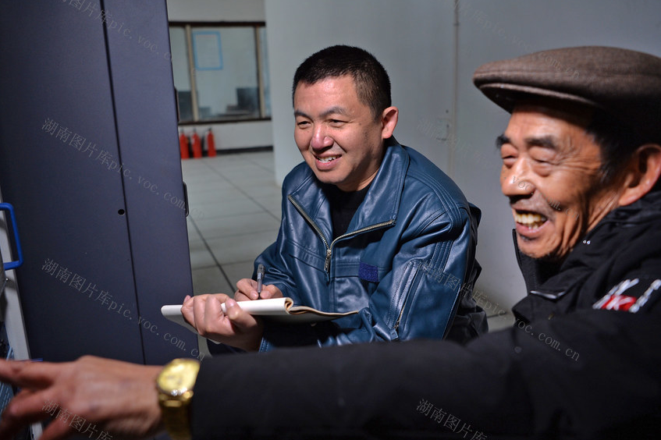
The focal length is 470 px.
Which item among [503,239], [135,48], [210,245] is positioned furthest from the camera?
[210,245]

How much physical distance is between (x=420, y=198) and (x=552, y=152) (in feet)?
1.60

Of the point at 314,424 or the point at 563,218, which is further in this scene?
the point at 563,218

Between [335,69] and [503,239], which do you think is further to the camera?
[503,239]

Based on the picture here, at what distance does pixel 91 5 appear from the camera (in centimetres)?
117

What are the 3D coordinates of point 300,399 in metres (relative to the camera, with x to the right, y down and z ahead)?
(-0.04, 0.23, 0.62)

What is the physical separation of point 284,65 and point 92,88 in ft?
14.7

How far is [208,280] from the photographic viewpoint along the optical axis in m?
3.38

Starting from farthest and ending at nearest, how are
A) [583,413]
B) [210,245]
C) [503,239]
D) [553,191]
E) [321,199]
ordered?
[210,245]
[503,239]
[321,199]
[553,191]
[583,413]

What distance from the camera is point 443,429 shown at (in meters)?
0.62

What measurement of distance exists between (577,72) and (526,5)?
1.84 m

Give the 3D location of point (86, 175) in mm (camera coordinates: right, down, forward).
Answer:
(-651, -118, 1261)

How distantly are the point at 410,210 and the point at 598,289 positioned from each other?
59cm

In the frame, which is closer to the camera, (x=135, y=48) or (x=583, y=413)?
(x=583, y=413)

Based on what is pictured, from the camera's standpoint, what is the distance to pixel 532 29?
2280 mm

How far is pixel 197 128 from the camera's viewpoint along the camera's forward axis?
890cm

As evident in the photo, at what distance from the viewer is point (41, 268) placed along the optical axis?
129 centimetres

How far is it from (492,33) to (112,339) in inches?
90.3

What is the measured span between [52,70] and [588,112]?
1.21 m

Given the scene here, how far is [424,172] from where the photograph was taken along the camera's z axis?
1.38 metres

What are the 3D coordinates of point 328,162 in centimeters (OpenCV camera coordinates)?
(-1, -17, 140)

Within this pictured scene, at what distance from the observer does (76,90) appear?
1.21 metres

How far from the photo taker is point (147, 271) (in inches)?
53.4
